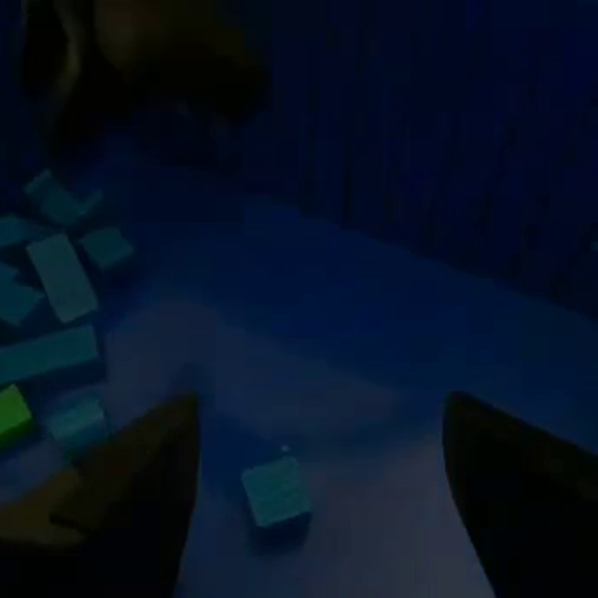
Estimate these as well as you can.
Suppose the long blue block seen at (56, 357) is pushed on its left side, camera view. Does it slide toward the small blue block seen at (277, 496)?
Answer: Yes.
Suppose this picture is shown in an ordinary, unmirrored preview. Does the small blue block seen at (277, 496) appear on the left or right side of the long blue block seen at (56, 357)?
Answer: Right.
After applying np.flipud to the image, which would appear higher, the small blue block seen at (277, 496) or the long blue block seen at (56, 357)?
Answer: The small blue block.
